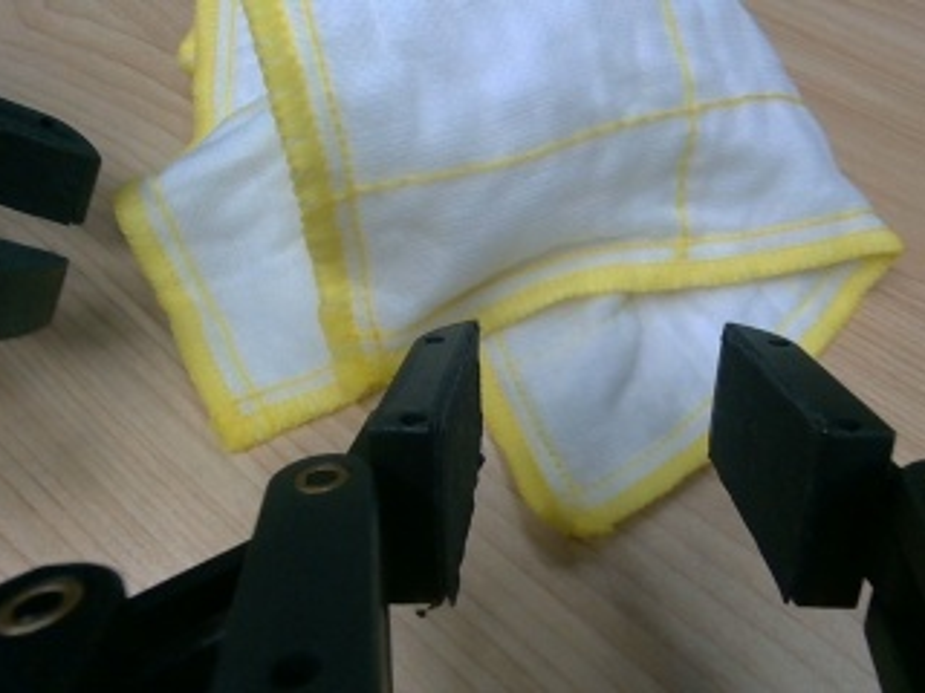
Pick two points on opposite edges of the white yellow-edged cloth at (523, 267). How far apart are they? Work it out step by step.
Physical span ≈ 19.6 cm
Edges: (145, 267), (885, 267)
Apparent span = 885 - 145 = 740 px
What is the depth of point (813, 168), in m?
0.164
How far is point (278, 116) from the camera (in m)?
0.118
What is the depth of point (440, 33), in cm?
12.9
